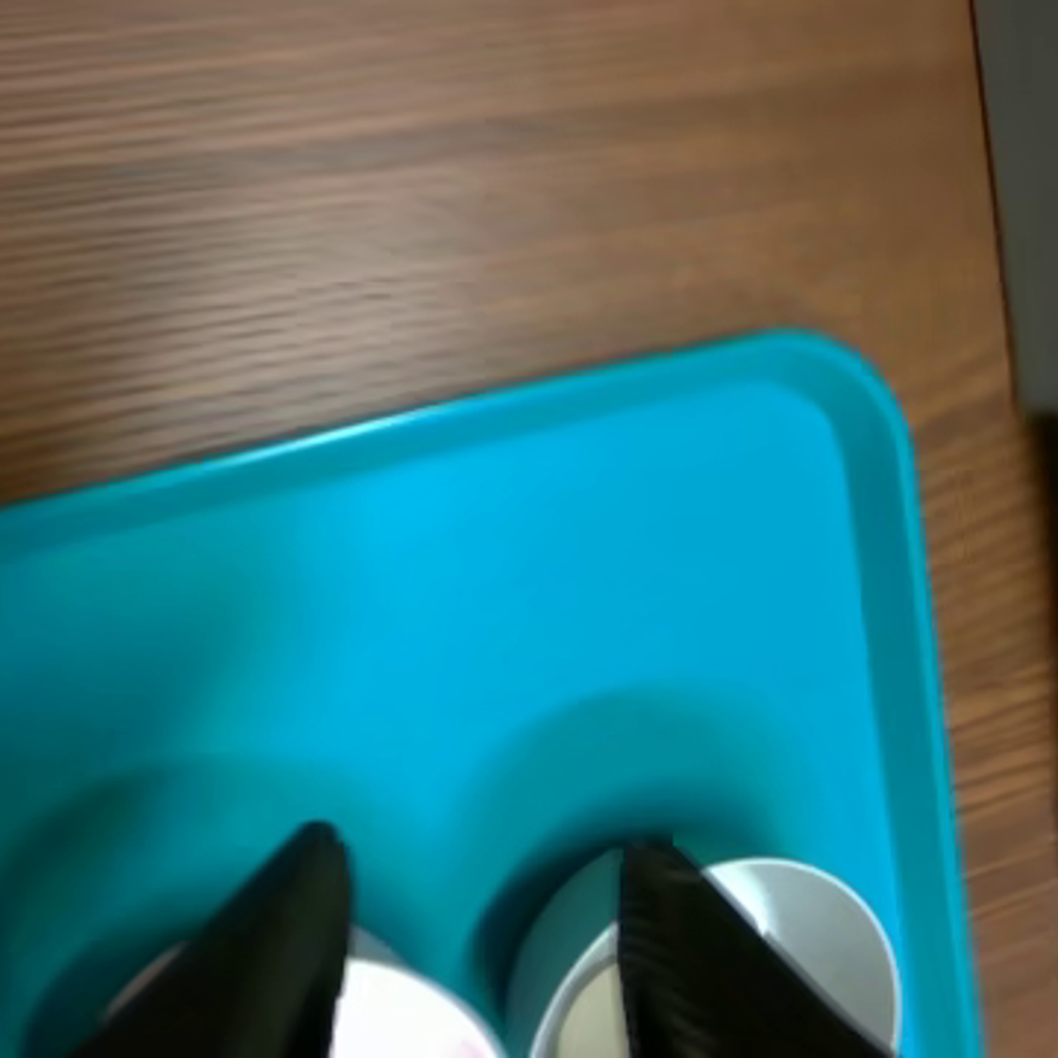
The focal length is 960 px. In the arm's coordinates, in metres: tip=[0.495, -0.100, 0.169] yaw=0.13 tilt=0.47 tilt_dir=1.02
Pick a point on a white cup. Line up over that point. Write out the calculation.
White cup: pixel (815, 921)
Where the gripper would land: (289, 594)
Offset right in the image: about 0.150 m
Offset up in the image: about -0.099 m
Image right, in the arm's axes = (cos(yaw), sin(yaw)) = (cos(0.13), sin(0.13)) = (0.992, 0.130)
Image up, in the arm's axes = (-sin(yaw), cos(yaw)) = (-0.130, 0.992)
Move = offset right * image right + offset up * image up = 0.150 * (0.992, 0.130) + (-0.099) * (-0.130, 0.992) = (0.162, -0.079) m
Target = tip + move = (0.495, -0.100) + (0.162, -0.079) = (0.657, -0.179) m
Distance to move = sqrt(0.162^2 + (-0.079)^2) = 0.180 m
Lined up before moving (within 0.02 m)? 0.180 >= 0.02, so no
